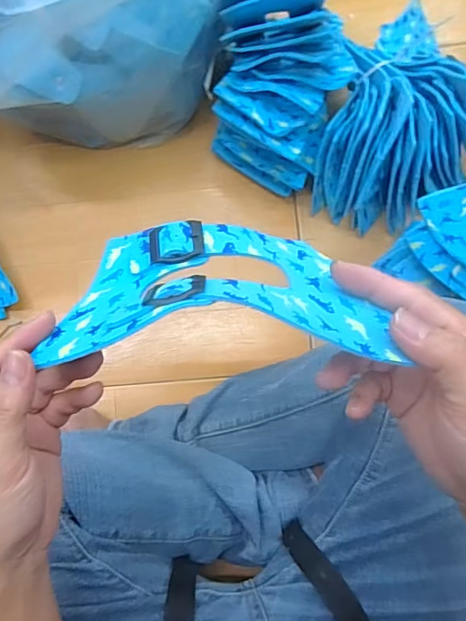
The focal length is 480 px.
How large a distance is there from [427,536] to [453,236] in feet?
0.854

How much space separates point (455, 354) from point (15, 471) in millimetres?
210

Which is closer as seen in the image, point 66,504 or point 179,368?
point 66,504

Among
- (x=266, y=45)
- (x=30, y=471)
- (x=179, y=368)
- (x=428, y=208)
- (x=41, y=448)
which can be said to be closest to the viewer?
(x=30, y=471)

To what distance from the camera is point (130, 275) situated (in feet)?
0.955

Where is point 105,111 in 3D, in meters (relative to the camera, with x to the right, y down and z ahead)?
(-0.153, -0.228, 0.567)

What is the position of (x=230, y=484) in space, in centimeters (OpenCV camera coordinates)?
(-0.6, 17.4, 46.8)

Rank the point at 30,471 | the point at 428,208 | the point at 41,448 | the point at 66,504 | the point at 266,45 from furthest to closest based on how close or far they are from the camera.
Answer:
the point at 266,45 > the point at 428,208 > the point at 66,504 > the point at 41,448 > the point at 30,471

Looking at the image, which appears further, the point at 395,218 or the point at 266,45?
the point at 395,218

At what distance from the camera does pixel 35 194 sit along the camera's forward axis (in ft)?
2.071

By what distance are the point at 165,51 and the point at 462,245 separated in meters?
0.347

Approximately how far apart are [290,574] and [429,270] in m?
0.304

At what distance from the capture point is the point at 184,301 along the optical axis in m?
0.233

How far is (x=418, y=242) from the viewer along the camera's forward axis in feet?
1.584

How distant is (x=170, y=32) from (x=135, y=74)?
53 millimetres

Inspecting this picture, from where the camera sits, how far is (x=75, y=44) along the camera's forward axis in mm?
494

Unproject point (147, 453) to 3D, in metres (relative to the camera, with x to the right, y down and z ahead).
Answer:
(-0.087, 0.144, 0.464)

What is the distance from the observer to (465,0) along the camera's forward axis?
2.396 ft

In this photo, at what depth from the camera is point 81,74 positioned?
0.511m

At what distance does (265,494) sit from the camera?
0.480m

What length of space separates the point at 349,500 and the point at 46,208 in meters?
0.509

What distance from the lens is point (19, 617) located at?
0.238 metres
